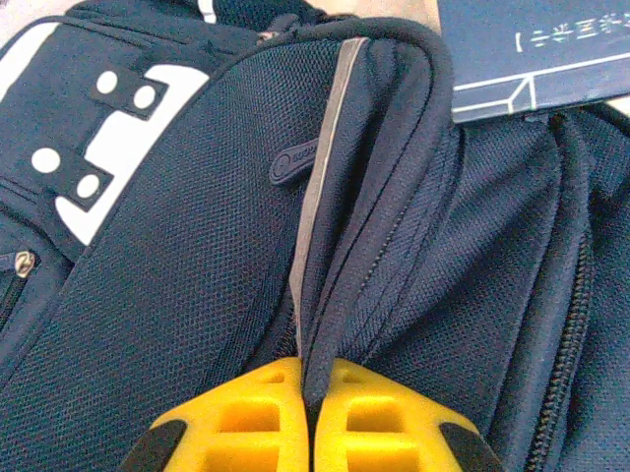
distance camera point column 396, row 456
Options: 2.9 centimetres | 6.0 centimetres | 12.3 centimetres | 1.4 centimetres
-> 6.0 centimetres
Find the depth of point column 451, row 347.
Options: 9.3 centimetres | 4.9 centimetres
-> 9.3 centimetres
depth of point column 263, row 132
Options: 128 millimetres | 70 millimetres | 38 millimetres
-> 128 millimetres
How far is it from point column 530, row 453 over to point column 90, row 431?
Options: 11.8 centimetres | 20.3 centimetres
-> 11.8 centimetres
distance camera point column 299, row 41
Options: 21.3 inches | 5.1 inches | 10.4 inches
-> 5.1 inches
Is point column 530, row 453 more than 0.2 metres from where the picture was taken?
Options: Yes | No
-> No
